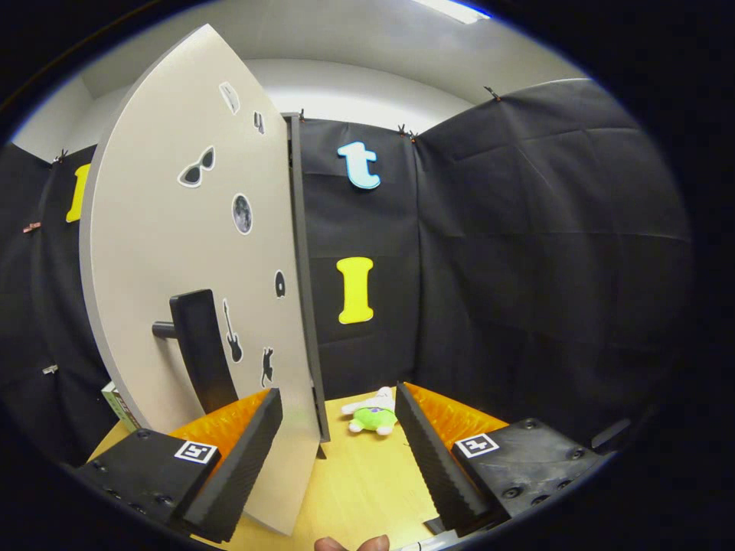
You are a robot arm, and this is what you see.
> If you stretched a string from the spot at (366, 171) straight to the spot at (407, 251), how long would it be (cm)? Digits only.
42.4
> Along the viewing direction, how far away is the spot at (489, 197) (cm)? Digits only.
73.9
> Let me check the distance from the spot at (391, 411) to the spot at (489, 197). In cm, please. Digits only.
81.6
